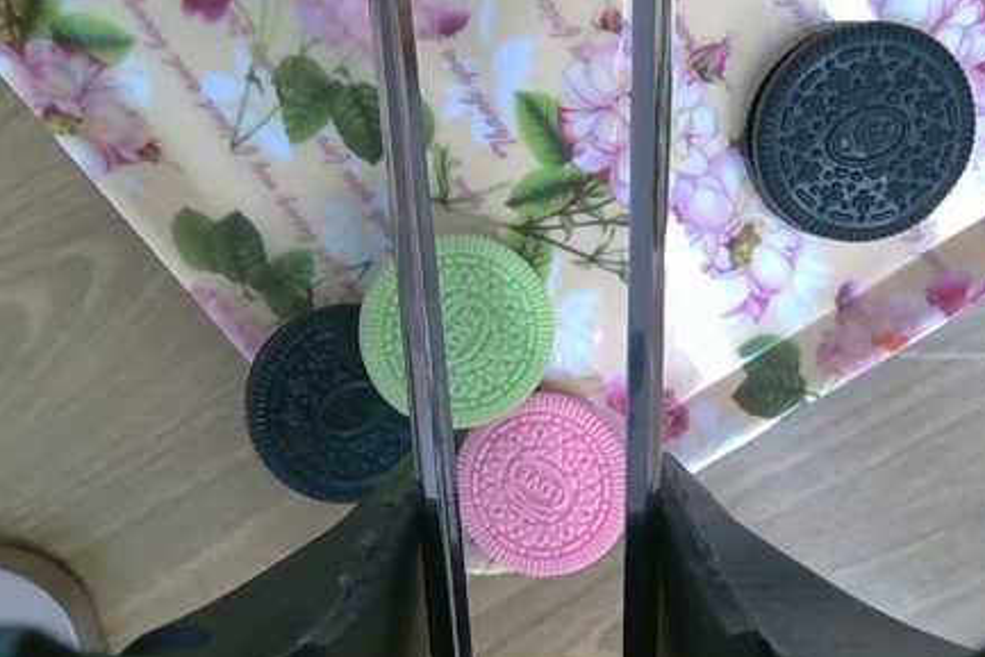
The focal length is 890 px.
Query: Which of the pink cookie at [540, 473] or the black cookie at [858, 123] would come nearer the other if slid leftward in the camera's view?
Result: the black cookie
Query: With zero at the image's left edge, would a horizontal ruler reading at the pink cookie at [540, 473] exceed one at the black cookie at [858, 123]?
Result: no
